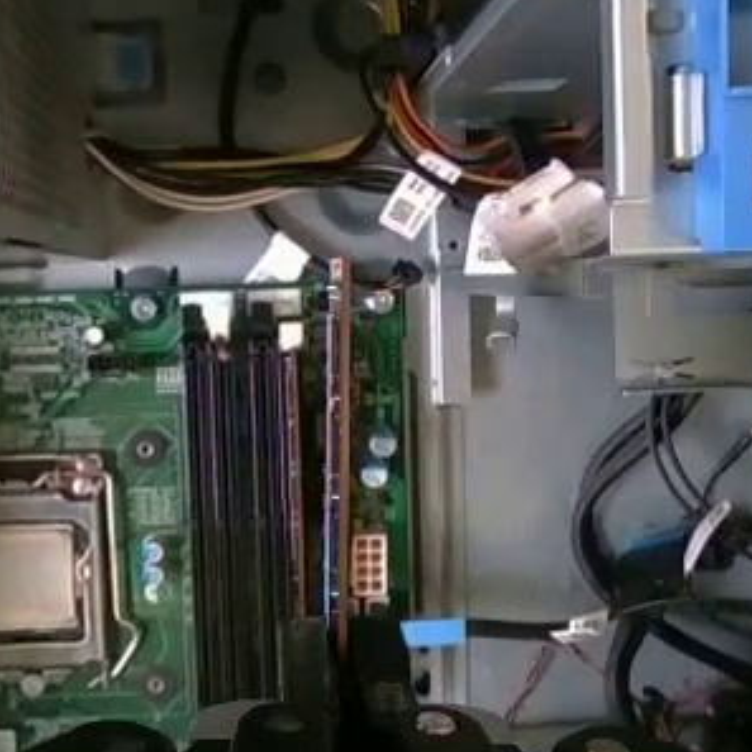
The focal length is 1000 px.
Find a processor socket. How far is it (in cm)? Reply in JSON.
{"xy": [31, 515], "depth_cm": 30.6}
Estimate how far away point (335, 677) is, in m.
0.142
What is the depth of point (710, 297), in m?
0.265
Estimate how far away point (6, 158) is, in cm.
19.5
